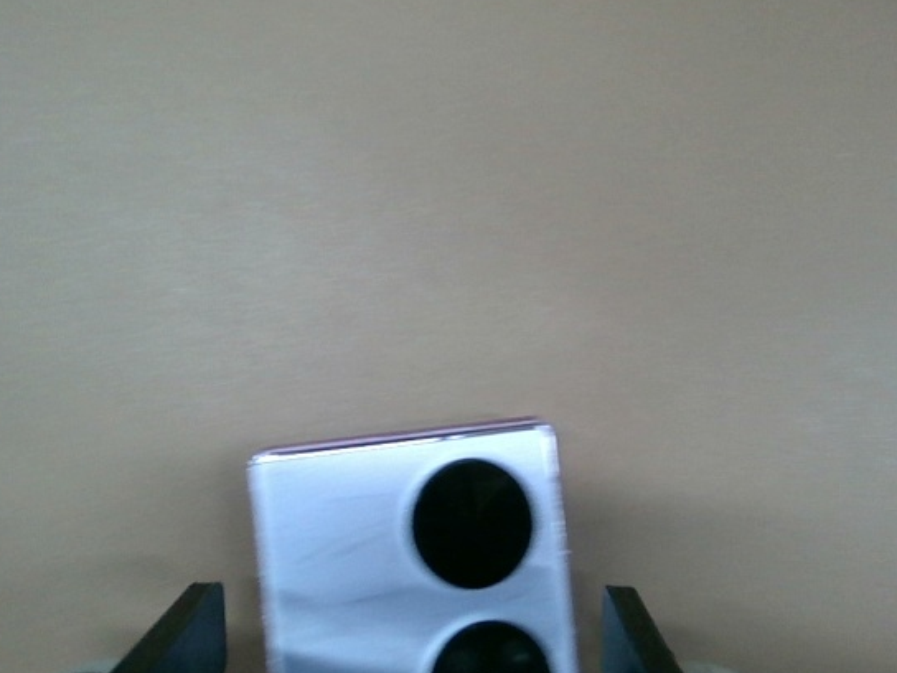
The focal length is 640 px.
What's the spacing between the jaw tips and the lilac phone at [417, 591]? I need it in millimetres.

11 millimetres

